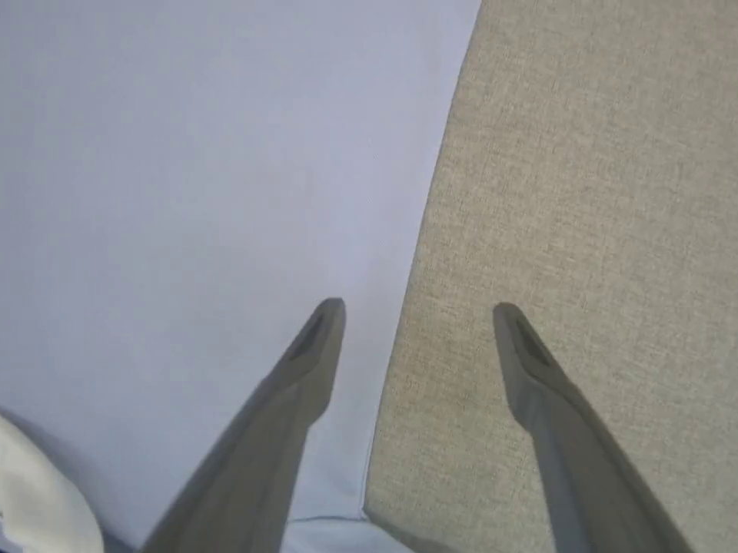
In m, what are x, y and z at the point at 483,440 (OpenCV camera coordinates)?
(0.051, 0.073, 0.164)

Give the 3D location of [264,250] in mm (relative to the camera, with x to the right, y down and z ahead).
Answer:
(-49, -12, 187)

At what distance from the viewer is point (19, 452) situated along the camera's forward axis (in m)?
0.18

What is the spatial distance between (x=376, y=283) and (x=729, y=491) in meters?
0.18

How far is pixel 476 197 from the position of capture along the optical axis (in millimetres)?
176

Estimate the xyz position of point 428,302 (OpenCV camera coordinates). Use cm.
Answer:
(2.8, 1.2, 17.3)

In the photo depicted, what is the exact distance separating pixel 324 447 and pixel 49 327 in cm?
15.4

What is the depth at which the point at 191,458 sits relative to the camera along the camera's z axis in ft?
0.61

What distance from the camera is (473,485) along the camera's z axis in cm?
16.4

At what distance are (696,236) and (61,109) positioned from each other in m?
0.33

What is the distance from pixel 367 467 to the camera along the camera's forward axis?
0.17 meters

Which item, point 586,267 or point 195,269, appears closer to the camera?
point 586,267

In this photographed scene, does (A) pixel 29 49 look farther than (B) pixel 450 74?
Yes

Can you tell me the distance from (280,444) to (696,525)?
19.7cm

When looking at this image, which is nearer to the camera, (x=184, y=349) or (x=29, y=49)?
(x=184, y=349)

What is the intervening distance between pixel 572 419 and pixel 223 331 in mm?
160

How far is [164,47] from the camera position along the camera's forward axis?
0.688ft

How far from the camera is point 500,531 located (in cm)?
16.2

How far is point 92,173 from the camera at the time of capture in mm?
206

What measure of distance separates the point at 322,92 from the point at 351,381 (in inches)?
5.63

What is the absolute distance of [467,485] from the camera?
164 mm
